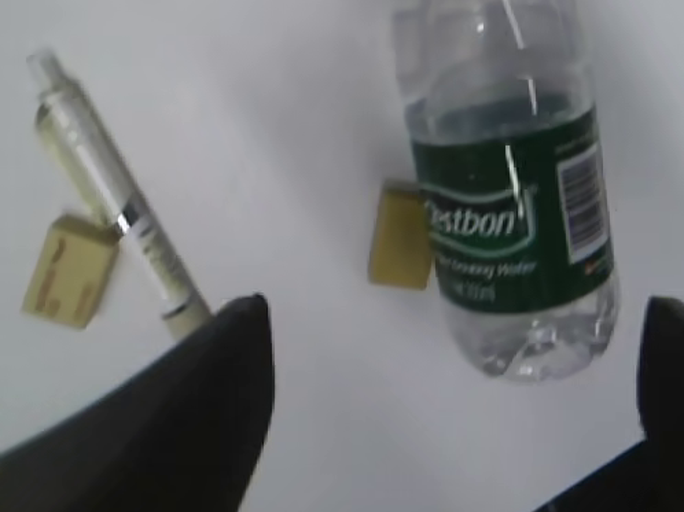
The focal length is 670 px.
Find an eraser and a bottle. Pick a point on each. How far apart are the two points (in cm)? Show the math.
Eraser: at (65, 291), depth ≈ 22.7 cm
Bottle: at (496, 89), depth ≈ 18.6 cm
Gap across the image ≈ 15.4 cm
Depth gap = 22.7 − 18.6 = 4.1 cm
Total distance = √(gap across the image² + depth gap²) = √(15.4² + 4.1²) = 15.9 cm
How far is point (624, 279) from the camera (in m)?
0.271
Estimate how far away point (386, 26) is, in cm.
23.0
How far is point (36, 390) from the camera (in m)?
0.246
